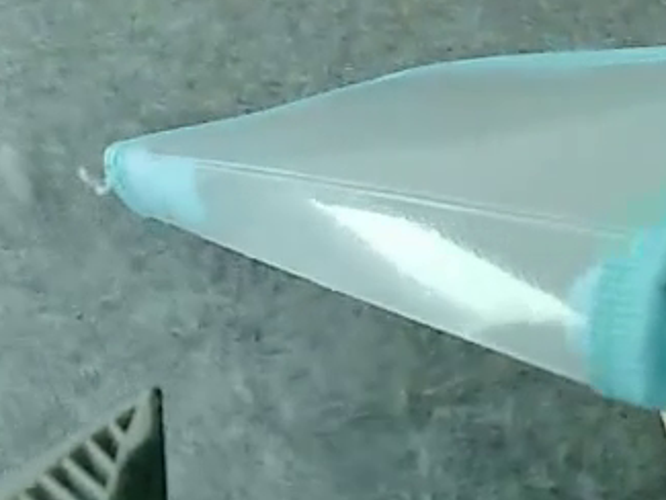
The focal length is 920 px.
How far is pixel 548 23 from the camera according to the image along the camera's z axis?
0.374m

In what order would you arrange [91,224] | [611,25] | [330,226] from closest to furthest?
[330,226]
[91,224]
[611,25]

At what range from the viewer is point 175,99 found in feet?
1.177

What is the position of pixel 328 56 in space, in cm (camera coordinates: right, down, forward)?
(-0.2, -7.7, 36.8)

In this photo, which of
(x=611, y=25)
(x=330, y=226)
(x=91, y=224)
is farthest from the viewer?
(x=611, y=25)

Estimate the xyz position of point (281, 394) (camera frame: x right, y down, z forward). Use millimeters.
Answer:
(-16, 46, 292)

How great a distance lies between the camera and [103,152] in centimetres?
34.5

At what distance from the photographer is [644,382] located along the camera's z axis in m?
0.131

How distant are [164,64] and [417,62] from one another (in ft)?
0.328

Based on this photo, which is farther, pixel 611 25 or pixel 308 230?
pixel 611 25

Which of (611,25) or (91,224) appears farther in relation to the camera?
(611,25)

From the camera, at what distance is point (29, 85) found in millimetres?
365

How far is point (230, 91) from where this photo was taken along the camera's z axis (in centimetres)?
35.9

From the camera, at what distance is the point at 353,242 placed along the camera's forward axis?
178 millimetres

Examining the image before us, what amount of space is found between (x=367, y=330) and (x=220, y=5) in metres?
0.163

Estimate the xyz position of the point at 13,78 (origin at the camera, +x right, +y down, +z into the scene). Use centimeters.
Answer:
(-12.9, -6.9, 36.6)

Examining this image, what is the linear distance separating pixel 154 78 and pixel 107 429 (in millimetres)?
273

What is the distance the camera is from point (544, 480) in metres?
0.276

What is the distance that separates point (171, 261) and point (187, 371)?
4.3 centimetres

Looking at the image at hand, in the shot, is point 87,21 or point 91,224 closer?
point 91,224

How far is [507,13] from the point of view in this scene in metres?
0.377

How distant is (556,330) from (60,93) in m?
0.266

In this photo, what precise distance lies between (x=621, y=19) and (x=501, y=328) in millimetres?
257
